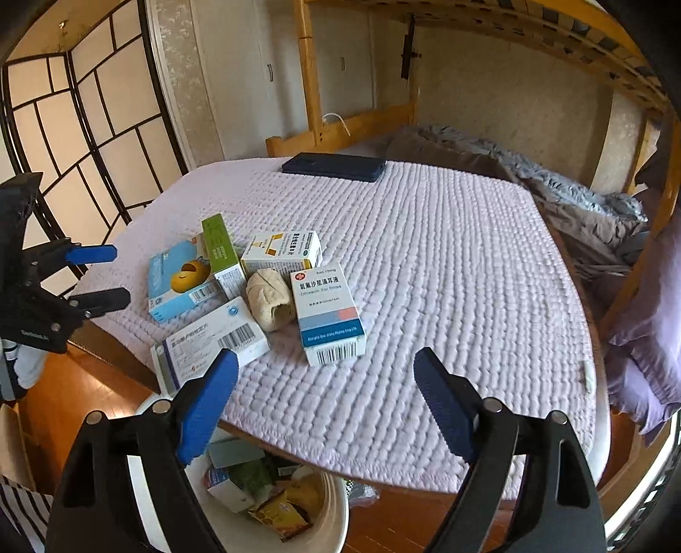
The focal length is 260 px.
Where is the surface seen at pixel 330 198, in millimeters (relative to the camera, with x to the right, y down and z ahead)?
(1, -125, 350)

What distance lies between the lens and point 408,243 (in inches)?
11.05

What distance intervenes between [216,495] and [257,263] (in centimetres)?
41.6

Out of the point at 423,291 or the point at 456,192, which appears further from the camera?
the point at 456,192

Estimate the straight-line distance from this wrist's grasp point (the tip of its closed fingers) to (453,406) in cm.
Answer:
6.8

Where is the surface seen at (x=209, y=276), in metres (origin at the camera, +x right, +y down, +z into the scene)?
(-0.115, -0.012, 0.236)

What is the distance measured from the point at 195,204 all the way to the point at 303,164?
19.5cm

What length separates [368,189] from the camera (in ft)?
1.186

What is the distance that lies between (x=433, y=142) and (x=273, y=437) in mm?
1473

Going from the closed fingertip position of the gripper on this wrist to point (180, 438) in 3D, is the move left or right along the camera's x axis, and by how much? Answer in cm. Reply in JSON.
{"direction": "left", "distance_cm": 4.5}

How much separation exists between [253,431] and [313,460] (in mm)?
47

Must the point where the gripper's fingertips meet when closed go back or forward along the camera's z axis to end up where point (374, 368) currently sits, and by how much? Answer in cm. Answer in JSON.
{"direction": "forward", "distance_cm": 6.3}

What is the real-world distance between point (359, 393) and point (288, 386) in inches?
2.09

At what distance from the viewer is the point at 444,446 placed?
0.480 ft

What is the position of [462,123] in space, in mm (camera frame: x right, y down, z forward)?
(1112, -1383, 1684)

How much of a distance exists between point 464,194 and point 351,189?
0.174 m

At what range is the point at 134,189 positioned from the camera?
133.4 cm

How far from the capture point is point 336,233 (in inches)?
11.72

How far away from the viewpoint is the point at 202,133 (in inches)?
45.87

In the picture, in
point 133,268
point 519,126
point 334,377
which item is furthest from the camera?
point 519,126

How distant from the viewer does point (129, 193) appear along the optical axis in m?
1.348

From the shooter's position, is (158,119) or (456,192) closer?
(456,192)

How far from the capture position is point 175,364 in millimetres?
181

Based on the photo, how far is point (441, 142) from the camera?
1.254 metres

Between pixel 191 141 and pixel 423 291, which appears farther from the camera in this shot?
pixel 191 141

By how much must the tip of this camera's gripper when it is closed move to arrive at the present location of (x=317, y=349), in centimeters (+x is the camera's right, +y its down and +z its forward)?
(-0.9, 0.4, 4.6)

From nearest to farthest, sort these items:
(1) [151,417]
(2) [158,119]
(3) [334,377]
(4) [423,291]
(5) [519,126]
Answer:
(1) [151,417]
(3) [334,377]
(4) [423,291]
(2) [158,119]
(5) [519,126]
